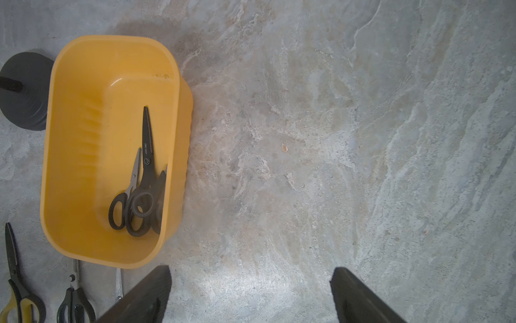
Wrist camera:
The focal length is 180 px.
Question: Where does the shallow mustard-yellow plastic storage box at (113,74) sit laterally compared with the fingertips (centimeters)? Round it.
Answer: Left 20 cm.

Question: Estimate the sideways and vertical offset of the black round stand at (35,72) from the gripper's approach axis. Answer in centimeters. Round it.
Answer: Left 34 cm, then up 9 cm.

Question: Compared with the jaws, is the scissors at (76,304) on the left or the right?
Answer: Left.

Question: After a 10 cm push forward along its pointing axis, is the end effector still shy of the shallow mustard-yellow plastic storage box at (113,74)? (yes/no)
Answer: Yes.

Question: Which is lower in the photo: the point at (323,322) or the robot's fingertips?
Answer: The point at (323,322).

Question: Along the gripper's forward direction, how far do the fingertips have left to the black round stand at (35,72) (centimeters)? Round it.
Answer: Roughly 25 cm.

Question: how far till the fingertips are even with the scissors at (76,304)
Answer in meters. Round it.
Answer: Roughly 0.10 m.

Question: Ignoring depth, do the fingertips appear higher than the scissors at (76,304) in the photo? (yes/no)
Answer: Yes.

